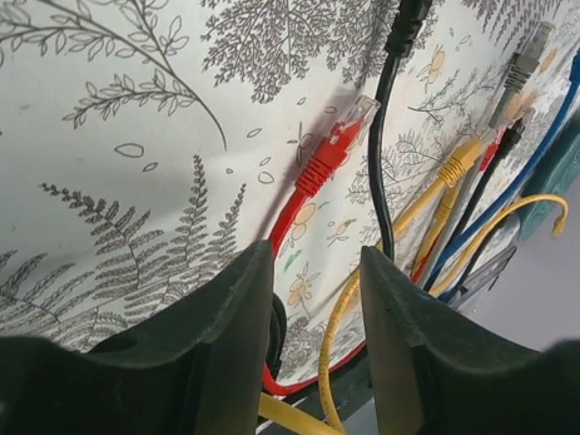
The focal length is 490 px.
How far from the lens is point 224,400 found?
0.269 feet

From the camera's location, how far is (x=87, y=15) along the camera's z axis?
0.100m

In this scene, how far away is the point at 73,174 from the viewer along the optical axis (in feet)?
0.396

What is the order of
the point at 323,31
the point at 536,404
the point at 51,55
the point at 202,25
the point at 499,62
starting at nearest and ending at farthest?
the point at 536,404 → the point at 51,55 → the point at 202,25 → the point at 323,31 → the point at 499,62

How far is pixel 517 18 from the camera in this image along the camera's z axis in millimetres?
260

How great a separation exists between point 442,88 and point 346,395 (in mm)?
342

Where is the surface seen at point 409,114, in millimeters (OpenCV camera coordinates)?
(57, -49, 231)

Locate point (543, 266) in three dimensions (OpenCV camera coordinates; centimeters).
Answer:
(40.2, 7.8, 75.8)

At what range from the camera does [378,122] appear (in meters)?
0.187

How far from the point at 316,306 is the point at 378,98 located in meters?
0.144

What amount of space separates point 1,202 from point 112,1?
50mm

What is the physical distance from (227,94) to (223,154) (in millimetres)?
21

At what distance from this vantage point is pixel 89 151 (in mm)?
120

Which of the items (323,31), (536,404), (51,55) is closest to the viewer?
(536,404)

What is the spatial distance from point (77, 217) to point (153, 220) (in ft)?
0.081

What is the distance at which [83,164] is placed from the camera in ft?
0.395

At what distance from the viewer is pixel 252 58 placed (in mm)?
139

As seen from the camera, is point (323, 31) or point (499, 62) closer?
point (323, 31)

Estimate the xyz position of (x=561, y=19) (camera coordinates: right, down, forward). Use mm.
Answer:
(185, -135, 315)

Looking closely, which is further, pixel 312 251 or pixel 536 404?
pixel 312 251

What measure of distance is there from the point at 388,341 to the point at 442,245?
285mm

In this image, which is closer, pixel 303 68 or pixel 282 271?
pixel 303 68

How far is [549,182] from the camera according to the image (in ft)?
1.824
